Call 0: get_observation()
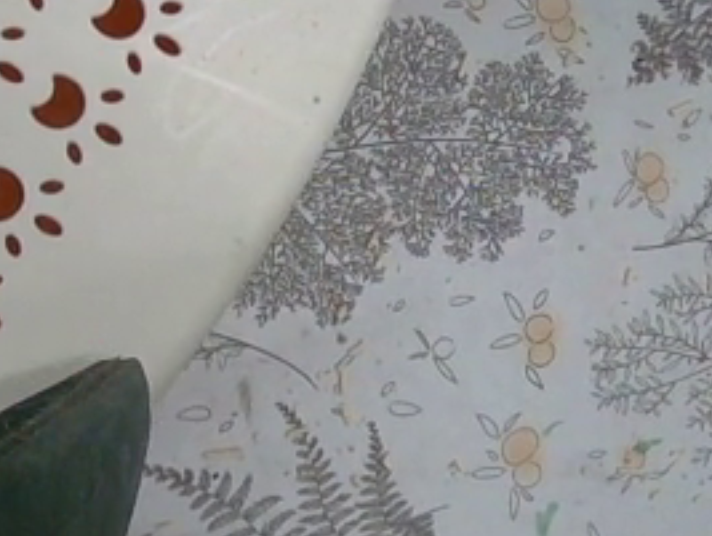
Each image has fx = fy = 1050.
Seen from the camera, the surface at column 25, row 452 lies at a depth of 0.11 metres.
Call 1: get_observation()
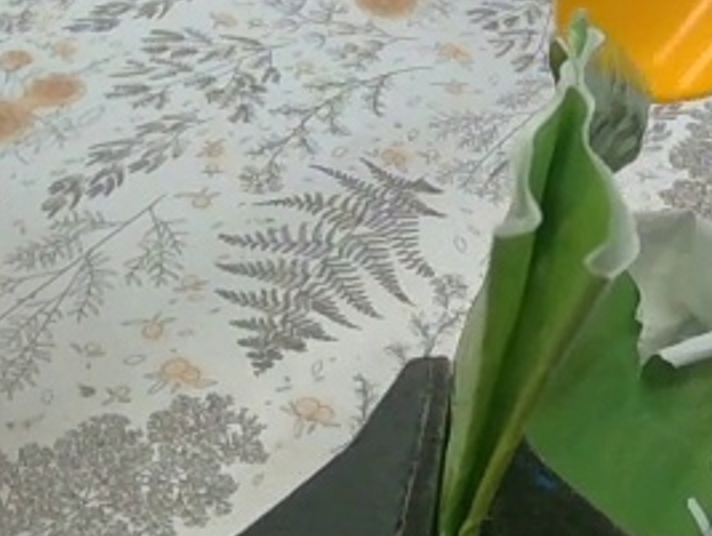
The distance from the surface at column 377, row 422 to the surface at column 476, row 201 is 0.44 metres.
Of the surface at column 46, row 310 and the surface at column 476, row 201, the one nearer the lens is the surface at column 46, row 310.
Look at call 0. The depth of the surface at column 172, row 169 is 0.16 metres.
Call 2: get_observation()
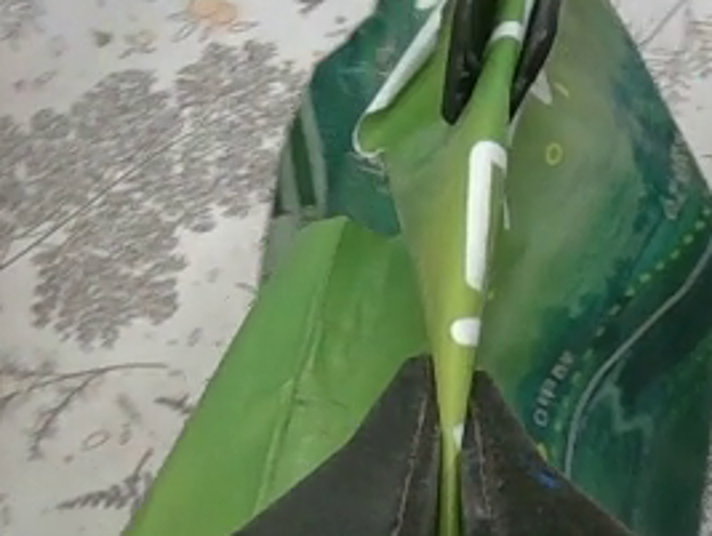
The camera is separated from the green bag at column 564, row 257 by 0.18 metres.
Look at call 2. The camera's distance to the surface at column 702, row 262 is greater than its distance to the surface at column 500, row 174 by 0.08 metres.
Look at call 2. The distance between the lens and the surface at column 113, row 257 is 0.35 metres.
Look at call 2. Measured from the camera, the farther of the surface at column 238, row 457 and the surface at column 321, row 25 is the surface at column 321, row 25.
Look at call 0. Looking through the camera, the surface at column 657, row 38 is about 0.31 metres away.
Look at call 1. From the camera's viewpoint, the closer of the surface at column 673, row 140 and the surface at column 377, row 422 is the surface at column 377, row 422.
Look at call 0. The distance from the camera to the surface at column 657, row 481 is 0.34 metres.
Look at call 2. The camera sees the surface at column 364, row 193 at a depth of 0.18 metres.
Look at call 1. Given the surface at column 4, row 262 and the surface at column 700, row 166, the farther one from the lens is the surface at column 700, row 166.
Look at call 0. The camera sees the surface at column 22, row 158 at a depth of 0.15 metres.
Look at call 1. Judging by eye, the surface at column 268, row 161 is 0.56 metres from the camera.
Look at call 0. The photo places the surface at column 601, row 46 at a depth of 0.31 metres.
